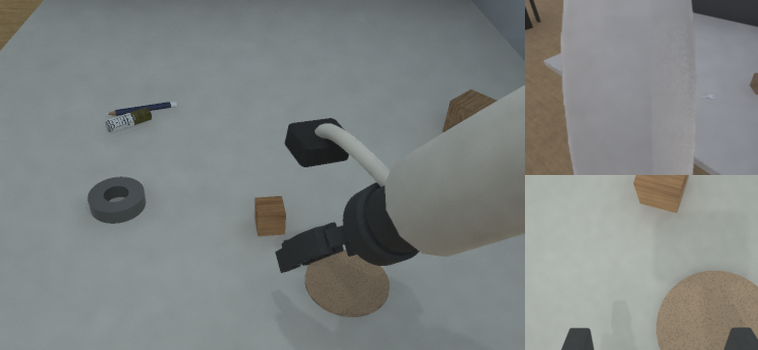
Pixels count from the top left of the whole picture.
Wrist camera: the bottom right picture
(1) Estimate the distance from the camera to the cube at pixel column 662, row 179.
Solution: By my estimate, the cube at pixel column 662, row 179 is 5.6 inches from the camera.
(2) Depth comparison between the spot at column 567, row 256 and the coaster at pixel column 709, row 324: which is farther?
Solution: Measured from the camera, the farther of the spot at column 567, row 256 and the coaster at pixel column 709, row 324 is the spot at column 567, row 256.
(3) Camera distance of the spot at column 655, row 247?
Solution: From the lens, the spot at column 655, row 247 is about 6.8 inches away.
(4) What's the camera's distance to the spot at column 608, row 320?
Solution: The picture puts the spot at column 608, row 320 at a depth of 6.6 inches.
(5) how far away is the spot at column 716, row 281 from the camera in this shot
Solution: The camera depth at the spot at column 716, row 281 is 6.2 inches.
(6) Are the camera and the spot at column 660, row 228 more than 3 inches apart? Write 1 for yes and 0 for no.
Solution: 1
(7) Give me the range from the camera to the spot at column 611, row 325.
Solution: The distance between the lens and the spot at column 611, row 325 is 6.6 inches.
